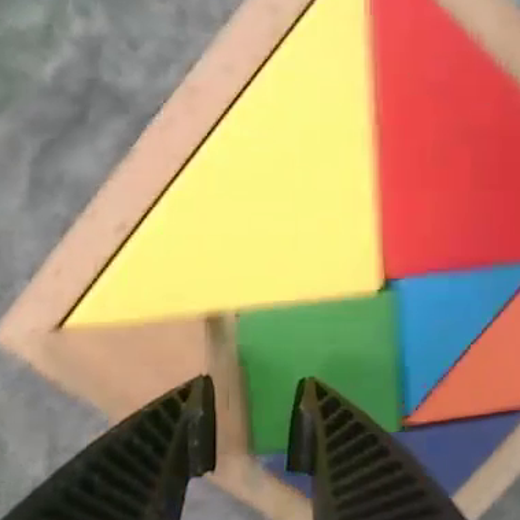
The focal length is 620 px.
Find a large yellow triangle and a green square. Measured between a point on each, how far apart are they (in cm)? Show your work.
Large yellow triangle: at (268, 221), depth ≈ 14.4 cm
Green square: at (340, 342), depth ≈ 15.5 cm
Gap across the image ≈ 3.4 cm
Depth gap = 15.5 − 14.4 = 1.1 cm
Straight-line distance = √(gap across the image² + depth gap²) = √(3.4² + 1.1²) = 3.6 cm
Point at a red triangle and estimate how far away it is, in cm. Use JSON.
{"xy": [487, 184], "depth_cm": 15.2}
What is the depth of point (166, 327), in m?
0.15
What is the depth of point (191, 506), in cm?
16.3
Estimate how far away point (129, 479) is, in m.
0.10
